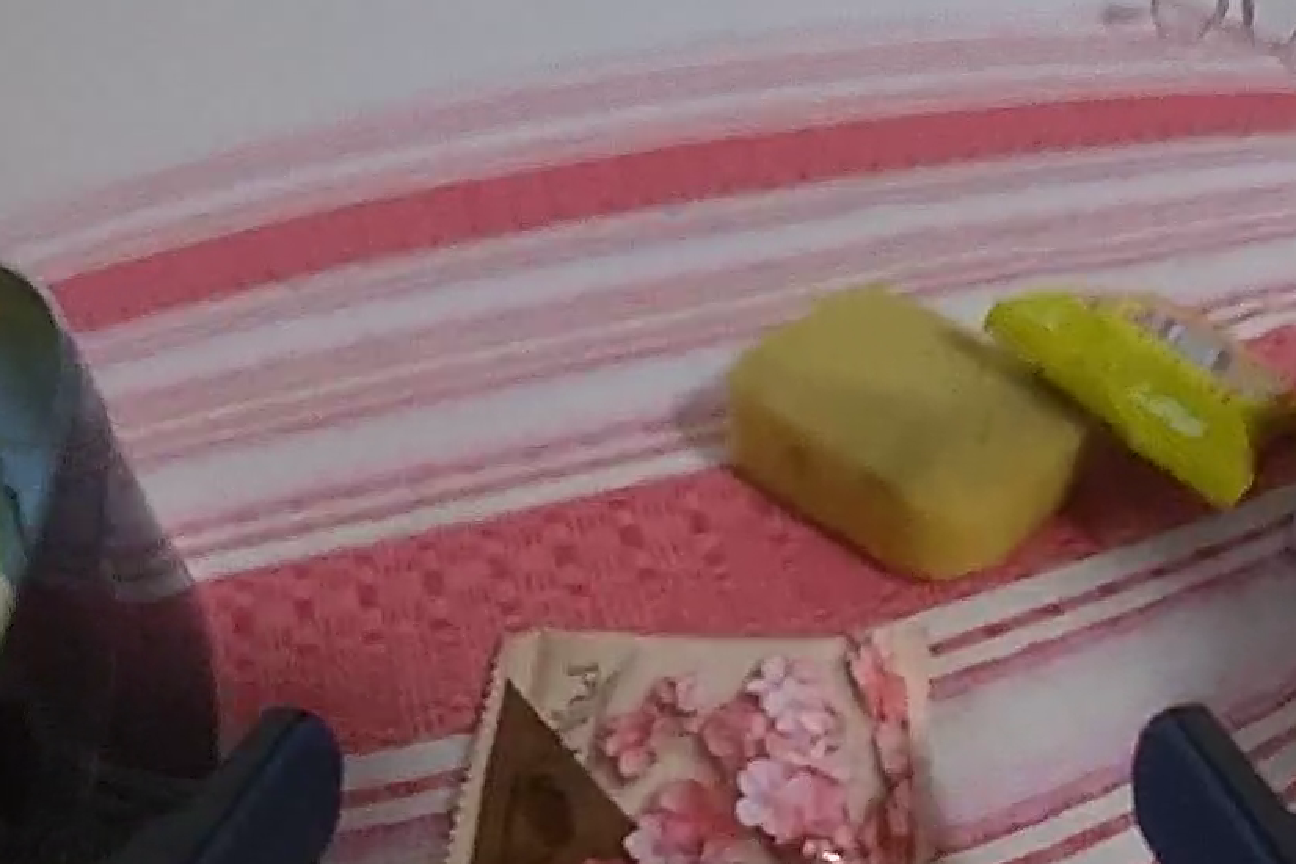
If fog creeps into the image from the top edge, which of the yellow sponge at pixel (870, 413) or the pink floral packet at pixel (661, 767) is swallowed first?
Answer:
the yellow sponge
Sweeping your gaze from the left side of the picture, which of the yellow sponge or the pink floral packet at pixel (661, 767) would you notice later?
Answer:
the yellow sponge
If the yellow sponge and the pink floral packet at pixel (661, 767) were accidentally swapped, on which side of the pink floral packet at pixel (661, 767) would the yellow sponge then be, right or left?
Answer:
left
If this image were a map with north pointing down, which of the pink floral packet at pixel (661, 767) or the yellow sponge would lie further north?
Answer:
the pink floral packet
